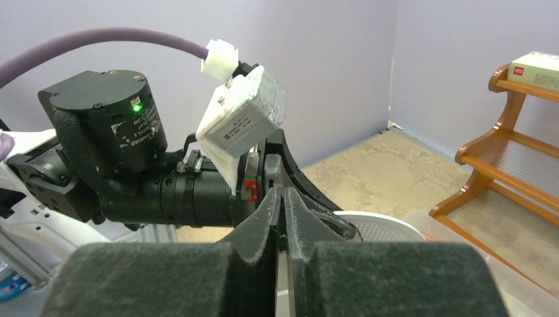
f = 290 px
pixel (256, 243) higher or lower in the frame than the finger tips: lower
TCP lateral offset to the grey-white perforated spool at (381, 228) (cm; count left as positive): -9.0
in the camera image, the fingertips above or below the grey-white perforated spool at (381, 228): above
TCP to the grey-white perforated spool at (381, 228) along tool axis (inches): 1.4
